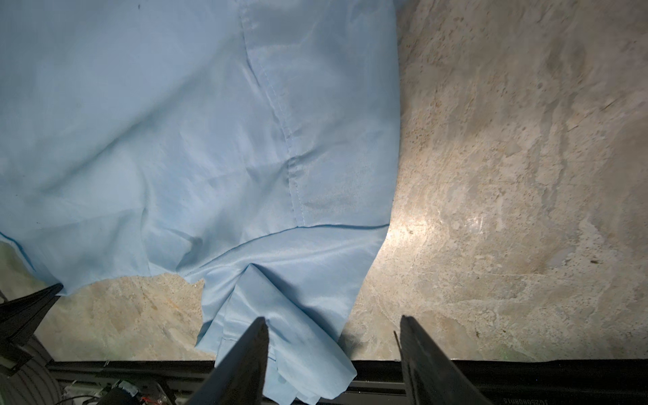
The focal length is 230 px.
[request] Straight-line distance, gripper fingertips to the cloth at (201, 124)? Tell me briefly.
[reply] Straight-line range from the fingertips to the cloth: 19.7 cm.
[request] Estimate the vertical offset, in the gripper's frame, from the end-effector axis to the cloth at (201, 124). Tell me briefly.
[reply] Move the gripper 5.2 cm up.
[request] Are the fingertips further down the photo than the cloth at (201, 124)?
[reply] Yes.
